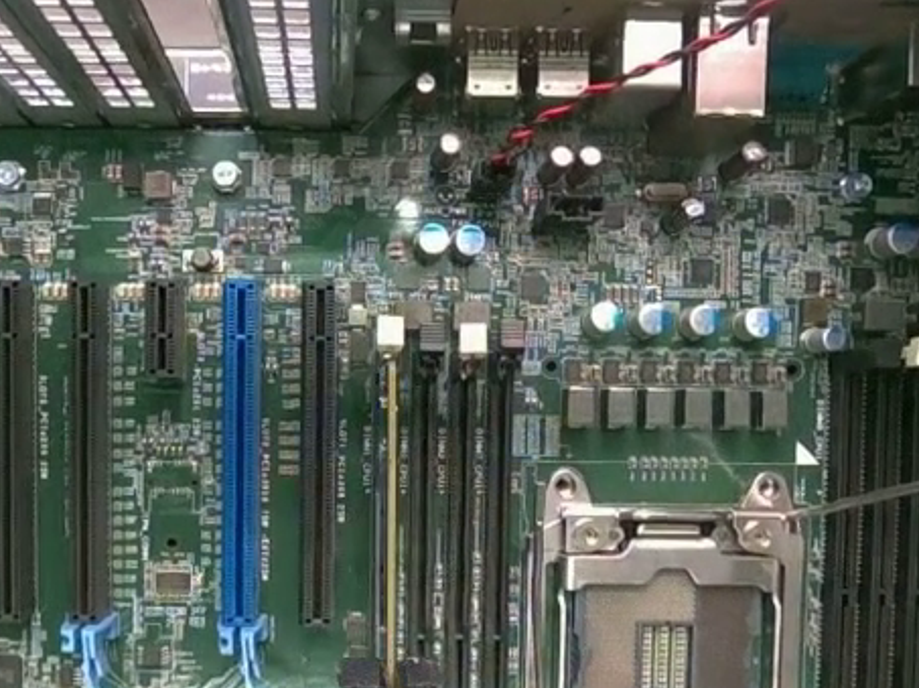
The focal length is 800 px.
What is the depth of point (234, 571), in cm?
20.8
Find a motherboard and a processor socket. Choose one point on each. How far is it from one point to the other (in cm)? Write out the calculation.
Motherboard: pixel (313, 400), depth ≈ 20.8 cm
Processor socket: pixel (678, 658), depth ≈ 21.8 cm
Gap across the image ≈ 12.2 cm
Depth gap = 21.8 - 20.8 = 1.0 cm
Total distance = sqrt(gap across the image^2 + depth gap^2) = sqrt(12.2^2 + 1.0^2) = 12.2 cm
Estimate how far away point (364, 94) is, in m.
0.214
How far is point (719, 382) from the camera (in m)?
0.217
